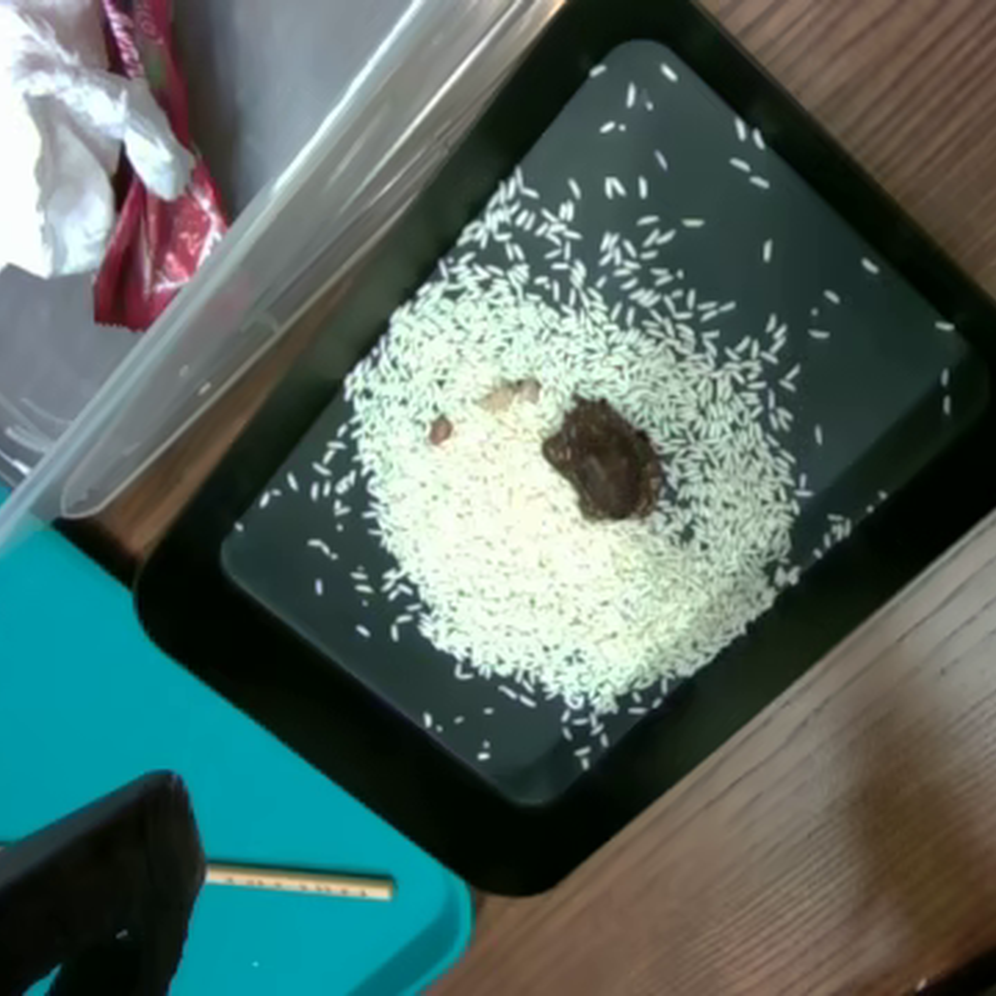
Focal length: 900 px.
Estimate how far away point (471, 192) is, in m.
0.288
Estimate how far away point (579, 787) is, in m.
0.362
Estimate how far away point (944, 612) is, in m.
0.327
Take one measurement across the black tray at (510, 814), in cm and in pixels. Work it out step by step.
Real size ≈ 27.8 cm
Edge pixels: (293, 745), (862, 176)
Size in pixels = √((862 - 293)² + (745 - 176)²) = 805 px
